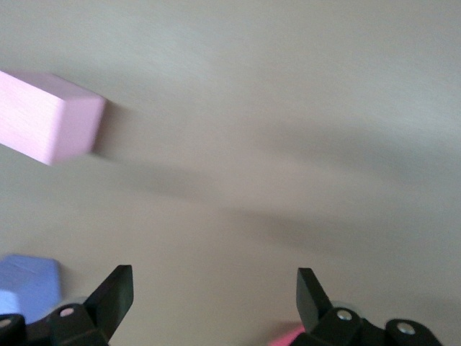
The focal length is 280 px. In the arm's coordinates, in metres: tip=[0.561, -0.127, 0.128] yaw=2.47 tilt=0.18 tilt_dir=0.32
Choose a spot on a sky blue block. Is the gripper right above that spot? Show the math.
Sky blue block: pixel (29, 279)
Spot straight below the gripper: (235, 205)
Gap right in the picture ≈ -0.222 m
Gap up in the picture ≈ -0.076 m
Picture right, in the arm's axes = (cos(yaw), sin(yaw)) = (cos(2.47), sin(2.47)) = (-0.783, 0.622)
Picture up, in the arm's axes = (-sin(yaw), cos(yaw)) = (-0.622, -0.783)
Move = gap right × picture right + gap up × picture up = -0.222 × (-0.783, 0.622) + (-0.076) × (-0.622, -0.783) = (0.221, -0.079) m
New position = tip + move = (0.561, -0.127) + (0.221, -0.079) = (0.782, -0.206) m
Distance to move = √(0.221² + (-0.079)²) = 0.235 m
Lined up (within 0.02 m)? 0.235 ≥ 0.02, so no
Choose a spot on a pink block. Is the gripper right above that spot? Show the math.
Pink block: pixel (50, 115)
Spot straight below the gripper: (235, 205)
Gap right in the picture ≈ -0.140 m
Gap up in the picture ≈ 0.097 m
Picture right, in the arm's axes = (cos(yaw), sin(yaw)) = (cos(2.47), sin(2.47)) = (-0.783, 0.622)
Picture up, in the arm's axes = (-sin(yaw), cos(yaw)) = (-0.622, -0.783)
Move = gap right × picture right + gap up × picture up = -0.140 × (-0.783, 0.622) + 0.097 × (-0.622, -0.783) = (0.049, -0.163) m
New position = tip + move = (0.561, -0.127) + (0.049, -0.163) = (0.610, -0.290) m
Distance to move = √(0.049² + (-0.163)²) = 0.170 m
Lined up (within 0.02 m)? 0.170 ≥ 0.02, so no
